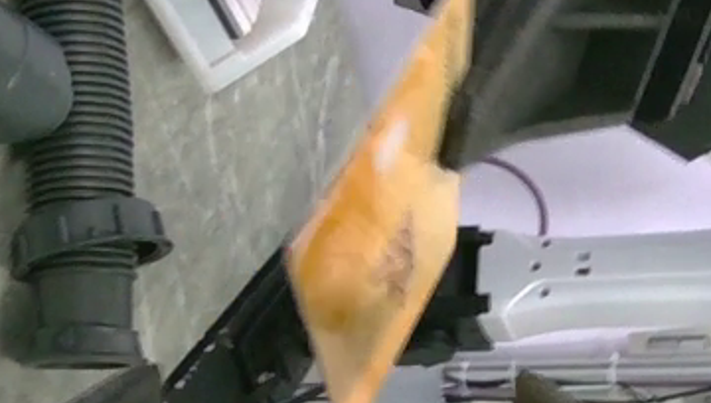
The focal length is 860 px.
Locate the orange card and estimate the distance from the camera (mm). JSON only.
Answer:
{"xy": [384, 230], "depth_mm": 135}

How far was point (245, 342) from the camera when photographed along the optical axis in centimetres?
55.3

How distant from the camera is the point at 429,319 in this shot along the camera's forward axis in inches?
22.56

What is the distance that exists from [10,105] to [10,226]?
72mm

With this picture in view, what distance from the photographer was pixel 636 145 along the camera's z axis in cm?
79.5

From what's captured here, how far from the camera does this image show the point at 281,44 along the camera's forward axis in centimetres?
51.8

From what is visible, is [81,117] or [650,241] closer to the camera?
[81,117]

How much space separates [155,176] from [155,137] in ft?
0.076

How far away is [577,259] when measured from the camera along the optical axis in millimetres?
531

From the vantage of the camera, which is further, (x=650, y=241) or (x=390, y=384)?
(x=390, y=384)

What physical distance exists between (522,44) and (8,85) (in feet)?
0.812

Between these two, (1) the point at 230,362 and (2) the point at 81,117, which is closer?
(2) the point at 81,117

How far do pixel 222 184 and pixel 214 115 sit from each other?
0.146 feet

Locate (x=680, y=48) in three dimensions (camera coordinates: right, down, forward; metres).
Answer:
(0.075, -0.035, 0.199)

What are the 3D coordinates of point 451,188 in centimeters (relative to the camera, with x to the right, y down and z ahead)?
(1.8, -0.2, 16.1)

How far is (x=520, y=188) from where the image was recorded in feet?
2.814

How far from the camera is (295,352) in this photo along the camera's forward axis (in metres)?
0.569

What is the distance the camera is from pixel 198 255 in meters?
0.525
